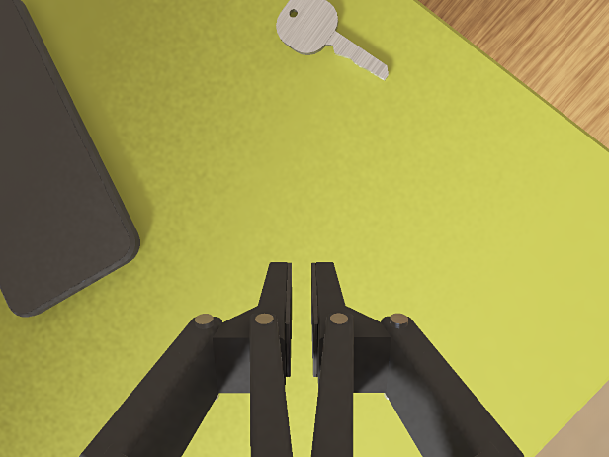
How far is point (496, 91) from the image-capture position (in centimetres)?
23.0

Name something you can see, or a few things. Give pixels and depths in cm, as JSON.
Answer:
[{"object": "key", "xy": [321, 32], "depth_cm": 24.1}, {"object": "phone", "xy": [43, 175], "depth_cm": 25.5}]

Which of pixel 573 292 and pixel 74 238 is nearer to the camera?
pixel 573 292

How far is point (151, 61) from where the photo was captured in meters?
0.258

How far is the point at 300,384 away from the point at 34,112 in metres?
0.183

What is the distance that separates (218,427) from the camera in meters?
0.244

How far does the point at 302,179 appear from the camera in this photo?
24.3 cm

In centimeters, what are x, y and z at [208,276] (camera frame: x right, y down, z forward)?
(-4.5, 2.3, 24.8)

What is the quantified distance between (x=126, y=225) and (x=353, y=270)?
108mm

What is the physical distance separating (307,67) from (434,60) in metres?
0.057

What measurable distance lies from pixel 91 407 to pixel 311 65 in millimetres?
194

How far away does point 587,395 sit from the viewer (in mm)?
219

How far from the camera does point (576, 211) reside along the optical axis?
8.78 inches

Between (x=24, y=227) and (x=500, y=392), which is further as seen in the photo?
(x=24, y=227)

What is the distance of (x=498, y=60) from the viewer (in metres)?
1.066

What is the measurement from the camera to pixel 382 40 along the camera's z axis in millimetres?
240

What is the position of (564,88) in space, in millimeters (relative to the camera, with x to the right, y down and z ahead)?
(513, -277, 1043)
